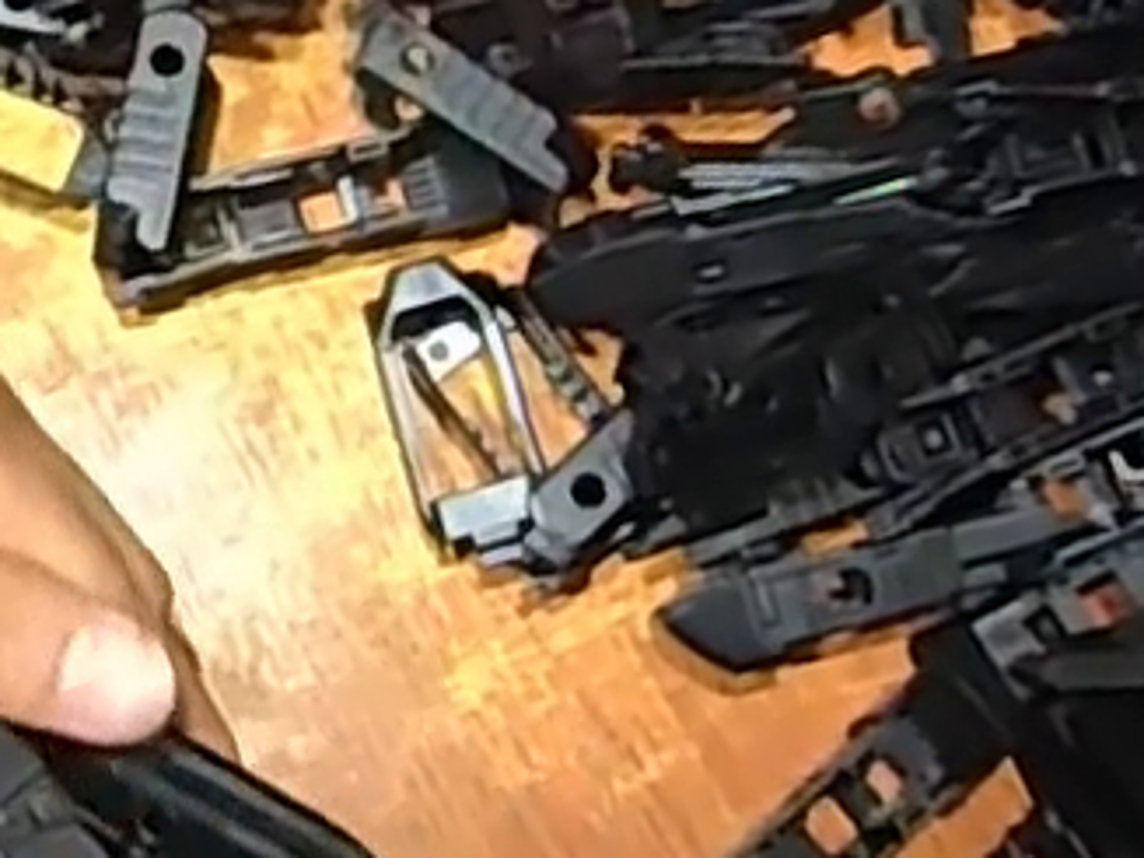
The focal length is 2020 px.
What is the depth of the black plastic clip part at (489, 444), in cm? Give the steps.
Edges: (453, 267), (546, 587)
True span ≈ 5.5 cm
Span in pixels = sqrt((546 - 453)^2 + (587 - 267)^2) = 333 px
Depth = focal length * true span / span in pixels = 2020 * 5.5 / 333 = 33.4 cm
